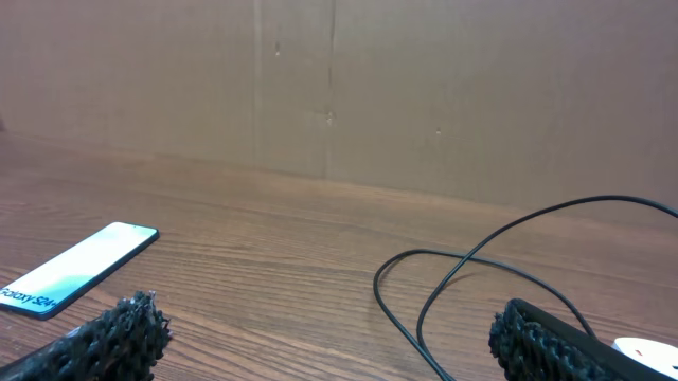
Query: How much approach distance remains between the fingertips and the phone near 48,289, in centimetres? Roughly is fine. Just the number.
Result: 20
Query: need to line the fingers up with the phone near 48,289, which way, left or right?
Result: left
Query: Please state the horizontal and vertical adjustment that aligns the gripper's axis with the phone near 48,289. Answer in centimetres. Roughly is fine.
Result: left 30 / down 17
